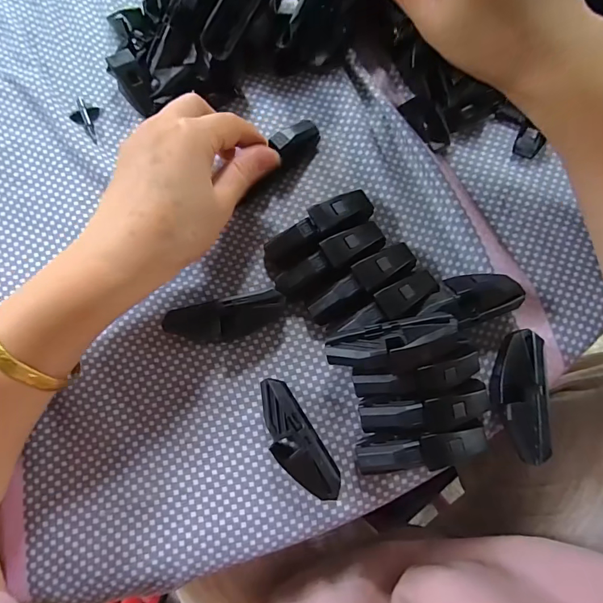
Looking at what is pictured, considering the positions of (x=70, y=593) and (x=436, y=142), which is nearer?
(x=70, y=593)

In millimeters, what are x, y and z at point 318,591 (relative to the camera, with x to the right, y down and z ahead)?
(11, 183, 253)

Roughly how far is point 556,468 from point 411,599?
0.544 feet

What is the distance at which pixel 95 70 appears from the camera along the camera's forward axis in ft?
0.956

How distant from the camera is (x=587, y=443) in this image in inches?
12.24

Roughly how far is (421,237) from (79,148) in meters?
0.239

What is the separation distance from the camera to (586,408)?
322 millimetres

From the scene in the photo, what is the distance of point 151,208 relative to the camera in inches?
7.48

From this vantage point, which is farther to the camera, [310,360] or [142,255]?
[310,360]

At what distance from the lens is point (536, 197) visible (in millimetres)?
268

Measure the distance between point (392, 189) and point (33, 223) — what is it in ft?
0.791

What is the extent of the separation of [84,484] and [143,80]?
0.263 metres

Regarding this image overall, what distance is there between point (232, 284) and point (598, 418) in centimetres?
29.3

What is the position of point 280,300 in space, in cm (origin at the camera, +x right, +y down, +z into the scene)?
(-1.3, -0.1, 23.5)

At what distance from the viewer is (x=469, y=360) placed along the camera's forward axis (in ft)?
0.753

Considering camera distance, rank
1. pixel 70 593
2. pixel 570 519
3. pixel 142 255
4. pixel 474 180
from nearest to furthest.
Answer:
pixel 142 255 < pixel 70 593 < pixel 474 180 < pixel 570 519

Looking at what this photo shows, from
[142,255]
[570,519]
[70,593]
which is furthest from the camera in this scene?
[570,519]

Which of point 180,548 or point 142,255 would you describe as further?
point 180,548

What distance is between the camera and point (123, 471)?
232mm

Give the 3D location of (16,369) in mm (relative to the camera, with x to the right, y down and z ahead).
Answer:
(-132, 31, 183)

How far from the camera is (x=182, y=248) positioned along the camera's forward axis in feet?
0.649

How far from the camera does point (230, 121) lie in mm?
226

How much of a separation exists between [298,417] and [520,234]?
18.3 cm
